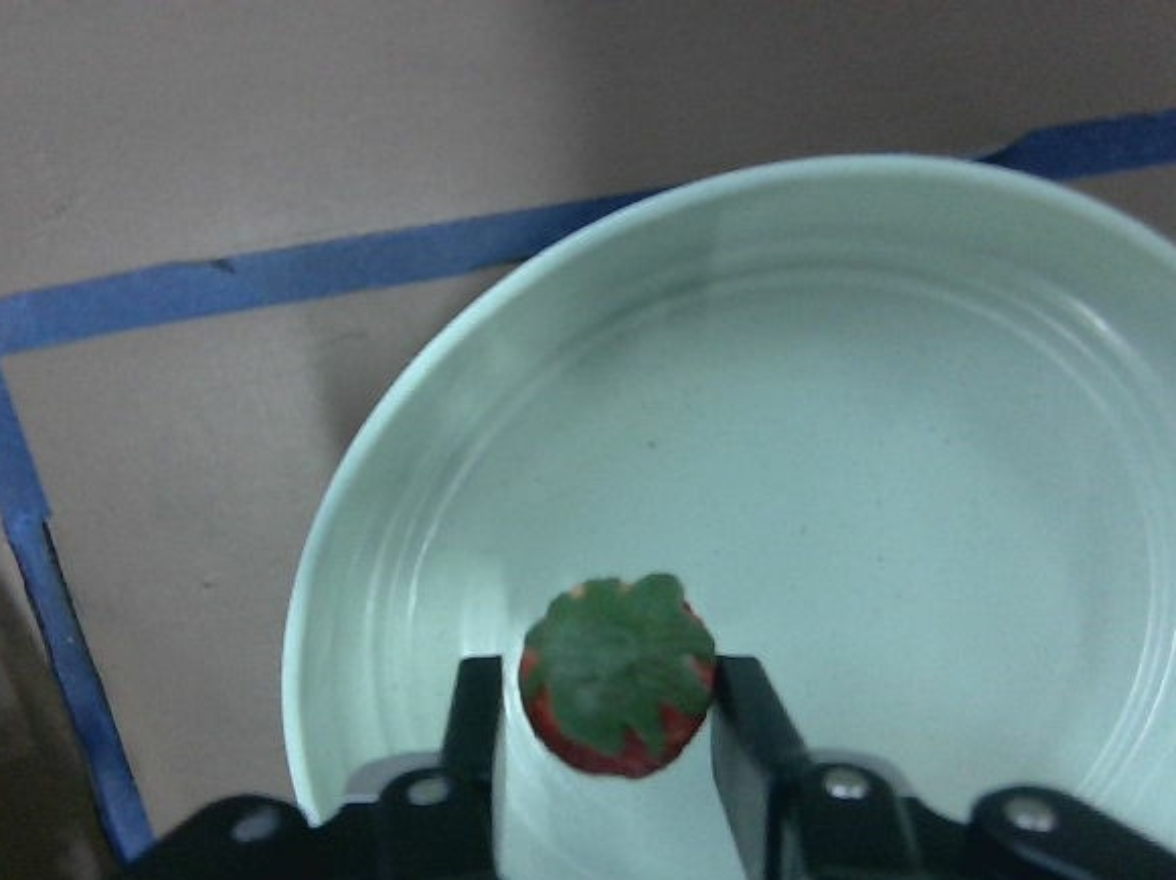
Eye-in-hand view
**For the part of the plate at pixel (x=849, y=393) to be deleted by the crop, which half of the frame should be trimmed off, right or left?**
right

**Cutting the print down the middle and keeping only the right piece, would you still have most of the plate at pixel (x=849, y=393)?**
yes

